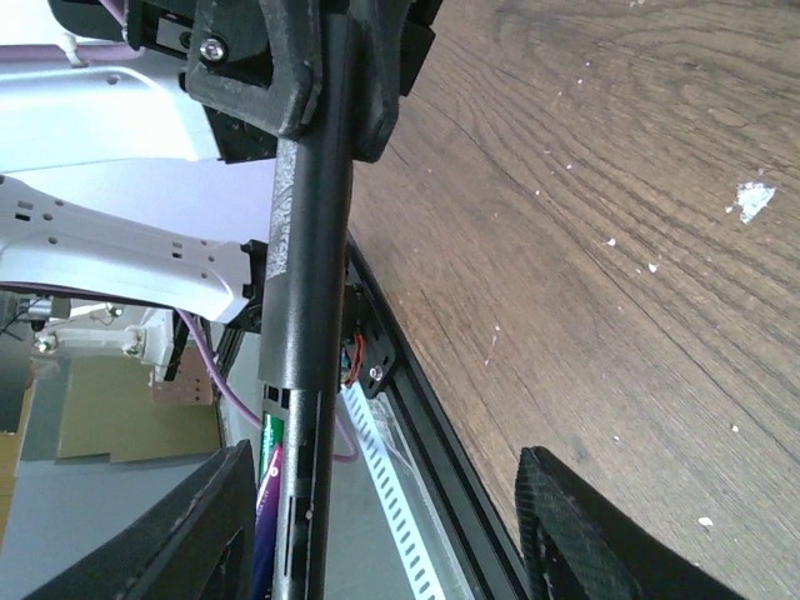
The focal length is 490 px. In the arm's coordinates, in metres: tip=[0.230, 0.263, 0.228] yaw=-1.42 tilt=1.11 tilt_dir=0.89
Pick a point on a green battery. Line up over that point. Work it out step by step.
Green battery: pixel (273, 425)
Where the gripper would land: (798, 459)
Error right in the image ≈ -0.039 m
Error up in the image ≈ 0.011 m
Image right, in the arm's axes = (cos(yaw), sin(yaw)) = (cos(-1.42), sin(-1.42)) = (0.150, -0.989)
Image up, in the arm's axes = (-sin(yaw), cos(yaw)) = (0.989, 0.150)
Move = error right × image right + error up × image up = -0.039 × (0.150, -0.989) + 0.011 × (0.989, 0.150) = (0.005, 0.040) m
New position = tip + move = (0.230, 0.263) + (0.005, 0.040) = (0.235, 0.303) m
Length of the move = √(0.005² + 0.040²) = 0.040 m
Lined up to begin with (within 0.02 m)? 0.040 ≥ 0.02, so no
